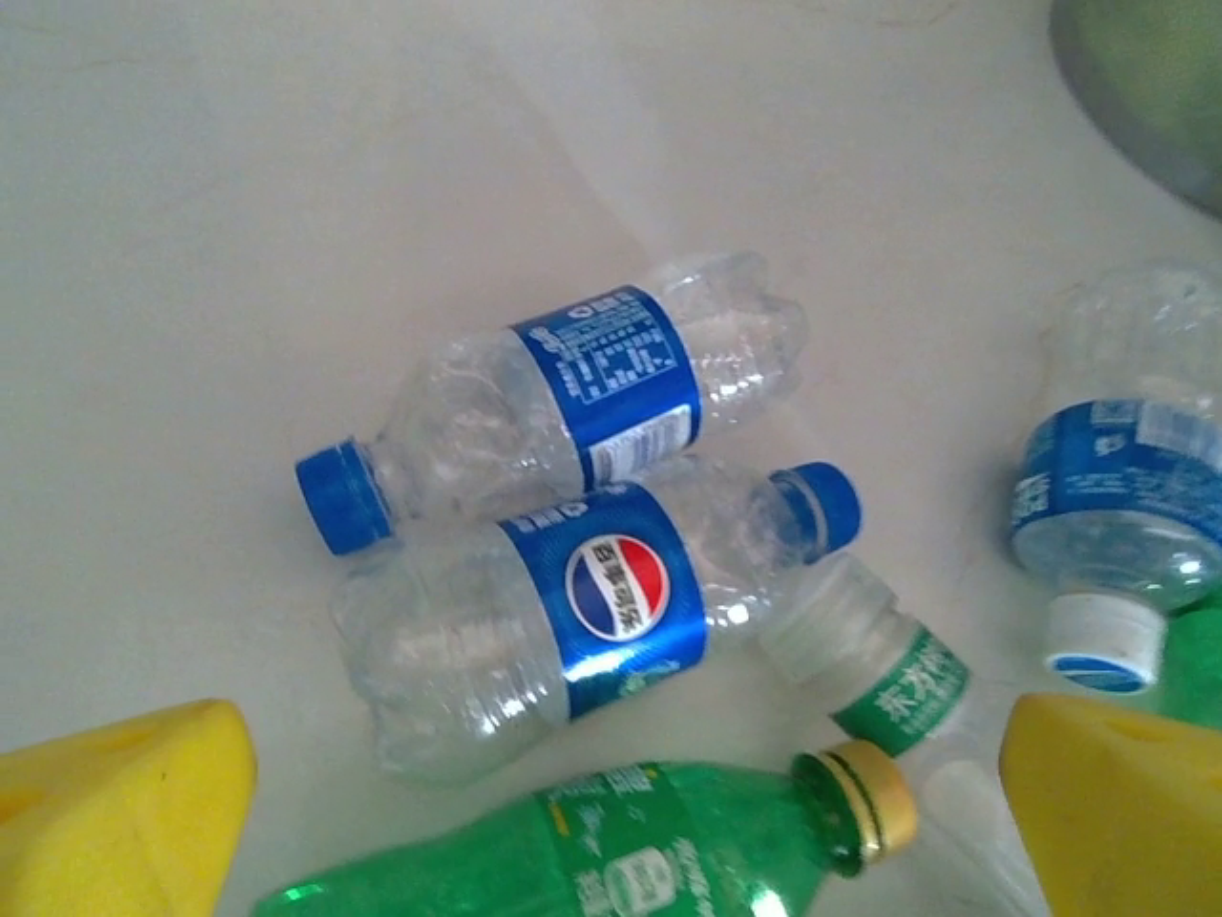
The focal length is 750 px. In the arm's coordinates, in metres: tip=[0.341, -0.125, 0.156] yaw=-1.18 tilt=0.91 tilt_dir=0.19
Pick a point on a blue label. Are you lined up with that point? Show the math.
Blue label: at (604, 554)
Going straight down, the gripper lands at: (507, 776)
Error right in the image ≈ 0.016 m
Error up in the image ≈ 0.051 m
Image right, in the arm's axes = (cos(yaw), sin(yaw)) = (cos(-1.18), sin(-1.18)) = (0.381, -0.925)
Image up, in the arm's axes = (-sin(yaw), cos(yaw)) = (0.925, 0.381)
Move = error right * image right + error up * image up = 0.016 * (0.381, -0.925) + 0.051 * (0.925, 0.381) = (0.053, 0.005) m
Goal = tip + move = (0.341, -0.125) + (0.053, 0.005) = (0.394, -0.120) m
Length of the move = sqrt(0.053^2 + 0.005^2) = 0.053 m
Lined up (within 0.02 m)? 0.053 >= 0.02, so no
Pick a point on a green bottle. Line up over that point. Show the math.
Green bottle: at (642, 839)
Going straight down, the gripper lands at: (507, 776)
Error right in the image ≈ 0.025 m
Error up in the image ≈ -0.015 m
Image right, in the arm's axes = (cos(yaw), sin(yaw)) = (cos(-1.18), sin(-1.18)) = (0.381, -0.925)
Image up, in the arm's axes = (-sin(yaw), cos(yaw)) = (0.925, 0.381)
Move = error right * image right + error up * image up = 0.025 * (0.381, -0.925) + (-0.015) * (0.925, 0.381) = (-0.004, -0.029) m
Goal = tip + move = (0.341, -0.125) + (-0.004, -0.029) = (0.337, -0.154) m
Length of the move = sqrt((-0.004)^2 + (-0.029)^2) = 0.029 m
Lined up before the move (within 0.02 m)? 0.029 >= 0.02, so no
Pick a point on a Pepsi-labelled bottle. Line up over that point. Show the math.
Pepsi-labelled bottle: at (489, 631)
Going straight down, the gripper lands at: (507, 776)
Error right in the image ≈ -0.012 m
Error up in the image ≈ 0.030 m
Image right, in the arm's axes = (cos(yaw), sin(yaw)) = (cos(-1.18), sin(-1.18)) = (0.381, -0.925)
Image up, in the arm's axes = (-sin(yaw), cos(yaw)) = (0.925, 0.381)
Move = error right * image right + error up * image up = -0.012 * (0.381, -0.925) + 0.030 * (0.925, 0.381) = (0.023, 0.023) m
Goal = tip + move = (0.341, -0.125) + (0.023, 0.023) = (0.364, -0.102) m
Length of the move = sqrt(0.023^2 + 0.023^2) = 0.033 m
Lined up before the move (within 0.02 m)? 0.033 >= 0.02, so no
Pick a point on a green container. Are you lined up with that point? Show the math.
Green container: at (1138, 62)
Going straight down, the gripper lands at: (507, 776)
Error right in the image ≈ 0.288 m
Error up in the image ≈ 0.324 m
Image right, in the arm's axes = (cos(yaw), sin(yaw)) = (cos(-1.18), sin(-1.18)) = (0.381, -0.925)
Image up, in the arm's axes = (-sin(yaw), cos(yaw)) = (0.925, 0.381)
Move = error right * image right + error up * image up = 0.288 * (0.381, -0.925) + 0.324 * (0.925, 0.381) = (0.409, -0.143) m
Goal = tip + move = (0.341, -0.125) + (0.409, -0.143) = (0.750, -0.268) m
Length of the move = sqrt(0.409^2 + (-0.143)^2) = 0.433 m
Lined up (within 0.02 m)? 0.433 >= 0.02, so no
